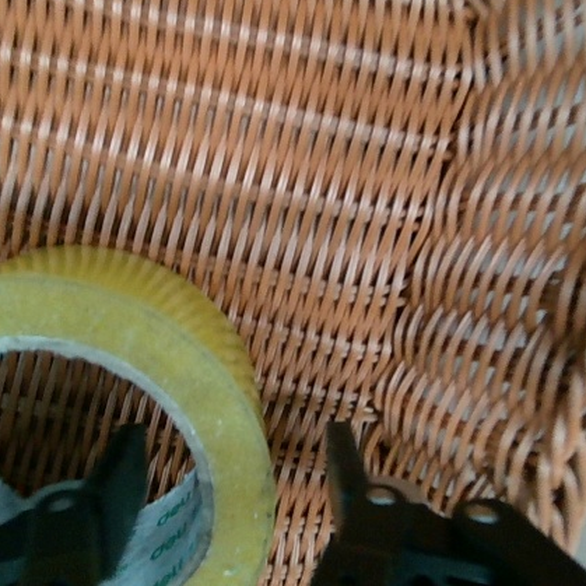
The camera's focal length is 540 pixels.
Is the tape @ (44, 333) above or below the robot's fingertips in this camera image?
above
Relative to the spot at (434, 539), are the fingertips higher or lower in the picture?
higher
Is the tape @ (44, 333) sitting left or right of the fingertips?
left
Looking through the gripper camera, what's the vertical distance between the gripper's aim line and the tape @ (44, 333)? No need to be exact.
up: 4 cm
